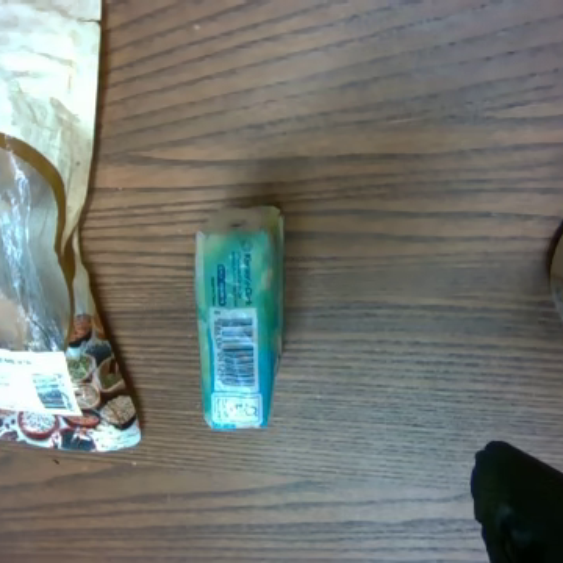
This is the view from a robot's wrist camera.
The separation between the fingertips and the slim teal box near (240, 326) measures 3 in.
